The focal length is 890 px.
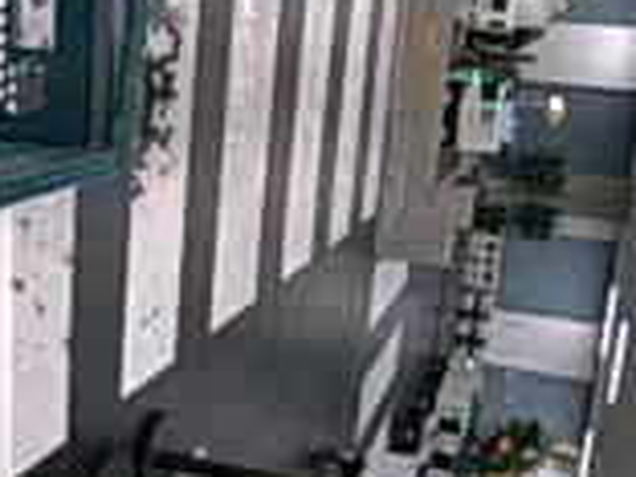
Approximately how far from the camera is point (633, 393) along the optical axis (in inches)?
419.71

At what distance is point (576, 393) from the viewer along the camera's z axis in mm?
14390

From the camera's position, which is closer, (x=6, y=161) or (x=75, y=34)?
(x=6, y=161)

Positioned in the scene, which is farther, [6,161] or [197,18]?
[197,18]

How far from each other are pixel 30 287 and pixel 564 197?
43.165ft

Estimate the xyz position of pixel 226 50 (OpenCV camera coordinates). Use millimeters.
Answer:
(-327, -662, 3100)

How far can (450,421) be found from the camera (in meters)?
10.894

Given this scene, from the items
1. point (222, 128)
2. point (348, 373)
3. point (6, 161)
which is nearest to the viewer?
point (6, 161)

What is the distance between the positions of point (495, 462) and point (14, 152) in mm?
11379

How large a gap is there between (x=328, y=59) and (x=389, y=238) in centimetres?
260.5

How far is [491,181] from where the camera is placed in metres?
14.620

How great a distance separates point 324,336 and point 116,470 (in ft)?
9.623

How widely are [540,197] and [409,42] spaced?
26.927 ft

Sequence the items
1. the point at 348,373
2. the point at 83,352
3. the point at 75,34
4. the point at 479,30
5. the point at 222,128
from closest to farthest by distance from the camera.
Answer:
1. the point at 75,34
2. the point at 83,352
3. the point at 222,128
4. the point at 348,373
5. the point at 479,30

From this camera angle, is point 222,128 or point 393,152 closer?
point 222,128

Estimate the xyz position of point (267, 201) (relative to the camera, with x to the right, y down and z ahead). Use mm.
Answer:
(-226, -159, 3821)

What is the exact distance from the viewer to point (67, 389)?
2.320 meters

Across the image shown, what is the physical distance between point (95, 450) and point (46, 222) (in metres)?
0.792

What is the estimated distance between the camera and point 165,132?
2.709m

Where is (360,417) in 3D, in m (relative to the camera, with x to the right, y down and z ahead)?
(0.343, 1.493, 7.405)

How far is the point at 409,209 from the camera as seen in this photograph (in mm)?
7092

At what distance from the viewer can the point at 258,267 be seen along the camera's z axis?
12.680 ft

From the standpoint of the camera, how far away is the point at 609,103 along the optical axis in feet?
46.371
